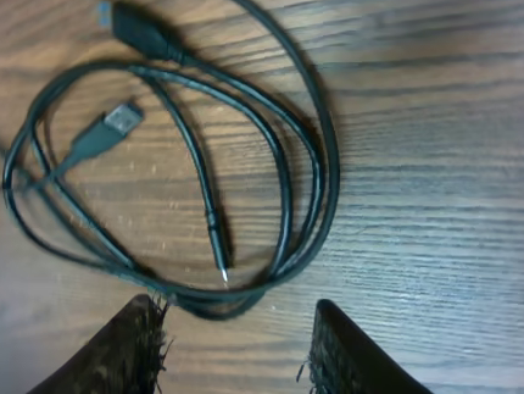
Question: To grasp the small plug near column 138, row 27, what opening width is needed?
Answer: 0.016 m

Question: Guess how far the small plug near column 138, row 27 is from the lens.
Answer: 0.153 m

